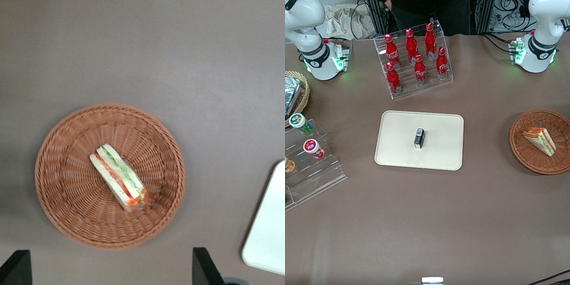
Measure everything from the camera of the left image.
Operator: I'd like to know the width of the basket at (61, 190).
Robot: 11.5 inches
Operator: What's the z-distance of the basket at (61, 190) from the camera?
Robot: 22.9 inches
